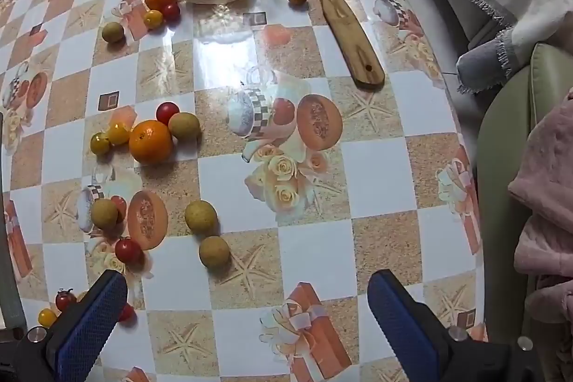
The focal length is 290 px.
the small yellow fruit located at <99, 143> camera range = 25 cm
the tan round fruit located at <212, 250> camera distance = 22 cm
